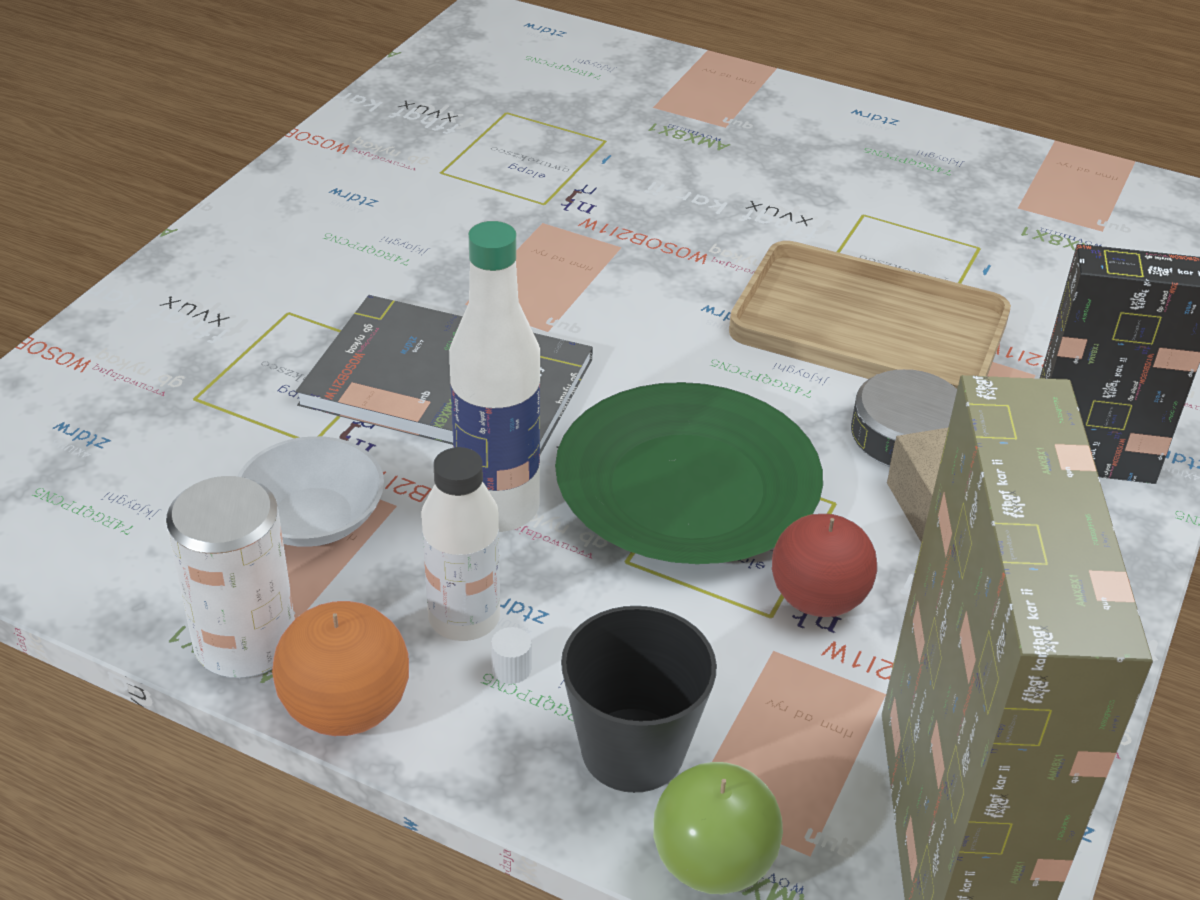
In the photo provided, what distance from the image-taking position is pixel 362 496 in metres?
1.12

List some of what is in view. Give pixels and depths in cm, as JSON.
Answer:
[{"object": "box", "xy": [1010, 652], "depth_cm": 69.6}, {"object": "cap", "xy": [511, 655], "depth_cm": 99.9}]

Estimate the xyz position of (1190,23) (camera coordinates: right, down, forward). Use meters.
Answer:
(1.238, -0.894, 3.325)

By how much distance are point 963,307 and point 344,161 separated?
0.58 metres

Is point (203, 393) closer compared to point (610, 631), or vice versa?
point (610, 631)

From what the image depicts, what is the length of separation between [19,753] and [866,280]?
3.773ft

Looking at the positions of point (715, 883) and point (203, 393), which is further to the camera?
point (203, 393)

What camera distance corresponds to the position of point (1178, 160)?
2915 millimetres

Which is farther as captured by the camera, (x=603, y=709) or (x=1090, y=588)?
(x=603, y=709)

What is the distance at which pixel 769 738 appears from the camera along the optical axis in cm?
98.9

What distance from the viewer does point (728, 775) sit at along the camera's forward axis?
887 millimetres

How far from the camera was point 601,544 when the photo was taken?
1.11m

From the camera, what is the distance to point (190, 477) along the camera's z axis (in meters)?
1.15

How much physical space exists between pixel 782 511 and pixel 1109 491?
25.0 centimetres

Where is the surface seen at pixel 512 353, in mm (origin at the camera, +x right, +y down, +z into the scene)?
(-56, -62, 1021)

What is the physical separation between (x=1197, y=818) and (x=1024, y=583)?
1.28m

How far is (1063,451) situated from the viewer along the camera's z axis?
0.78 m

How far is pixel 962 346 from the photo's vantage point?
4.219 feet
